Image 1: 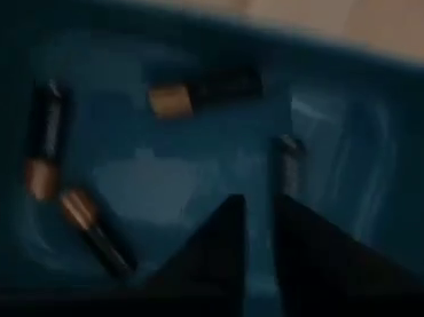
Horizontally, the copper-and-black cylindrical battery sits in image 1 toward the left.
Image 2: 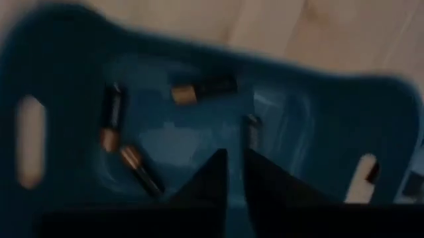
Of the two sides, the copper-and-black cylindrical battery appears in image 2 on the left.
